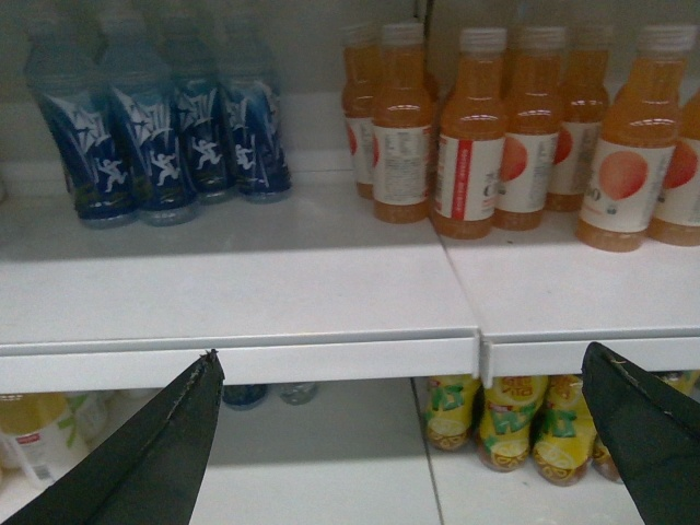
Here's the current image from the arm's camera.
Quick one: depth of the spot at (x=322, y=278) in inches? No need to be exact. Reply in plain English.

The depth of the spot at (x=322, y=278) is 16 inches.

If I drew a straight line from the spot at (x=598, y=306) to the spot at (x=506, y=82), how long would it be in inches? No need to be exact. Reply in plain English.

As the crow flies, the spot at (x=598, y=306) to the spot at (x=506, y=82) is 9 inches.

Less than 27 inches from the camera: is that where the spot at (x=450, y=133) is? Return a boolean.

True

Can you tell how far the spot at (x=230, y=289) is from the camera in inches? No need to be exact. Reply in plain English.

Seen from the camera, the spot at (x=230, y=289) lies at a depth of 15 inches.

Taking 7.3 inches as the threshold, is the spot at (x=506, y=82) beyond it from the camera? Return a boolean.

True

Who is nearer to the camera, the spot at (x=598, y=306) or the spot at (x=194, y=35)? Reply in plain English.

Of the spot at (x=598, y=306) and the spot at (x=194, y=35), the camera is closer to the spot at (x=598, y=306).

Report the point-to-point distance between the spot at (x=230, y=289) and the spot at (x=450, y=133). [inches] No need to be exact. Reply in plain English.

The actual distance between the spot at (x=230, y=289) and the spot at (x=450, y=133) is close to 10 inches.

